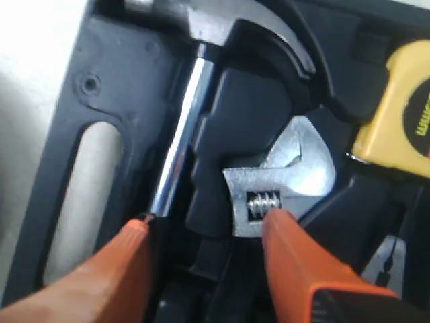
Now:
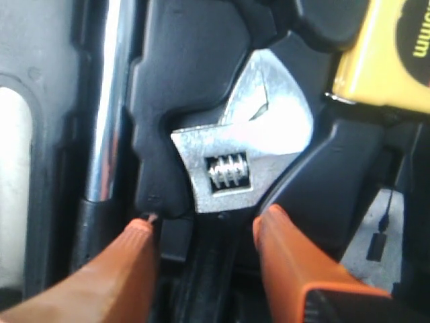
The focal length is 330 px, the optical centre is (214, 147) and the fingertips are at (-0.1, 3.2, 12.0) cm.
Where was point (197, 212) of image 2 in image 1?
[233, 236]
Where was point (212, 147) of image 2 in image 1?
[254, 184]
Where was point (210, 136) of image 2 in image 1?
[253, 176]
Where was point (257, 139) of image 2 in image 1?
[290, 182]
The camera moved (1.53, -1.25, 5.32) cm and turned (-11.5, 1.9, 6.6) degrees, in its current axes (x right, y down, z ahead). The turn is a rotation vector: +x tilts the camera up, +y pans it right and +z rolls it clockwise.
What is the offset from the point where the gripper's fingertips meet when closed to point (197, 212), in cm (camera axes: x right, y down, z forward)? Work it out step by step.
Match in image 1: (233, 236)
Lens distortion: small
With the camera's turn undone = (233, 236) rotated by (11.5, -1.9, -6.6) degrees = (228, 166)
Parallax in y = 166 - 212 = -46 px
Pixels from centre = 166 - 147 = 19 px
Depth = (focal length × move down - pixels from centre × move ahead) / parallax = (330 × (-1.25) - 19 × 5.32) / (-46) = (-412.5 - 101.08) / (-46) = -513.58 / (-46) = 11.2 cm
Right of the camera = (x - centre x) × depth / focal length = (197 - 214) × 11.2 / 330 = -0.6 cm
Down from the camera = (y - centre y) × depth / focal length = (212 - 147) × 11.2 / 330 = 2.2 cm
Offset = (right, down, depth) - fingertips = (-0.6, 2.2, 11.2) - (-0.1, 3.2, 12.0) = (-0.5, -1.0, -0.8) cm
If I closed now, would that point be between the fingertips? maybe
